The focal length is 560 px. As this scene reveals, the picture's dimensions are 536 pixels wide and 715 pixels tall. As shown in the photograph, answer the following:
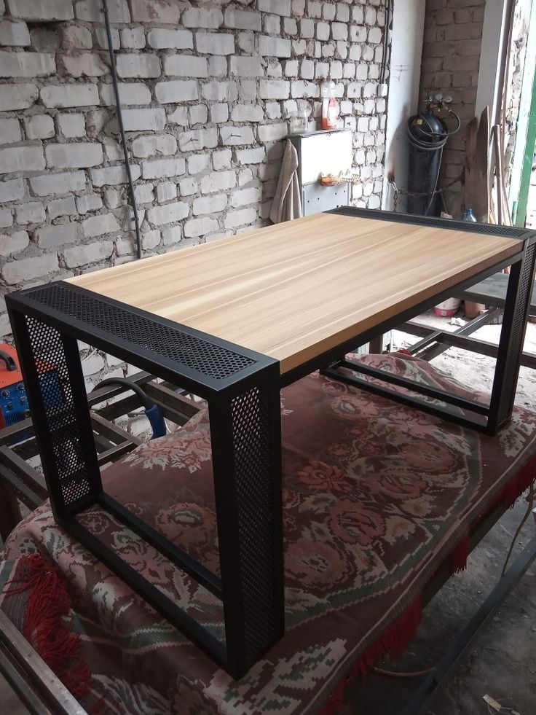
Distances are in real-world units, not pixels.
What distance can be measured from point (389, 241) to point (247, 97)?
2342 mm

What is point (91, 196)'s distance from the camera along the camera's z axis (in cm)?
279

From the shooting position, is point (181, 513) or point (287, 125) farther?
point (287, 125)

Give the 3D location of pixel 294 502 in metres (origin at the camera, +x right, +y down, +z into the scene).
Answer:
(0.07, 0.36, 1.41)

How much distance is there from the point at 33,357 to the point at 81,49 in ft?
6.57

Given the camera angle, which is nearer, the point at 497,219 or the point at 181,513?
the point at 181,513

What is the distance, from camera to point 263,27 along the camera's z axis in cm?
334

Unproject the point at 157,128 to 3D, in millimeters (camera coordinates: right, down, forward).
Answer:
(-585, -1213, 2965)

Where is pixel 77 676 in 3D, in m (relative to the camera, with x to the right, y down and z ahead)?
(-0.40, 0.67, 1.17)

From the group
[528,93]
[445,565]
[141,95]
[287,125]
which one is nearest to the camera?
[445,565]

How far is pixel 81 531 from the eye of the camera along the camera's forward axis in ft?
4.26

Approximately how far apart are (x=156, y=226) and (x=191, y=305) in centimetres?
218

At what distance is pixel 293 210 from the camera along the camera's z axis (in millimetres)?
3652

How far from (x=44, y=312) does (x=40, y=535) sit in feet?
1.94

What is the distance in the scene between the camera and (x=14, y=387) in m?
2.07

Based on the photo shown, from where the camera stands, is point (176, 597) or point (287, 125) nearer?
point (176, 597)

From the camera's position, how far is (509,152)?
510cm

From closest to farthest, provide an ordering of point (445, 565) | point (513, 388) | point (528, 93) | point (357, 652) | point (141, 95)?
point (357, 652) < point (445, 565) < point (513, 388) < point (141, 95) < point (528, 93)

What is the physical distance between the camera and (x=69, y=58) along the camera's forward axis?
2.53m

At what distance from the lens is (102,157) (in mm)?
2771

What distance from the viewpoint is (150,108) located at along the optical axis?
2.90m

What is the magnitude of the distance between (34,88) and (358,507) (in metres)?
2.26

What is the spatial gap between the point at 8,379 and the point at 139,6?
192 cm
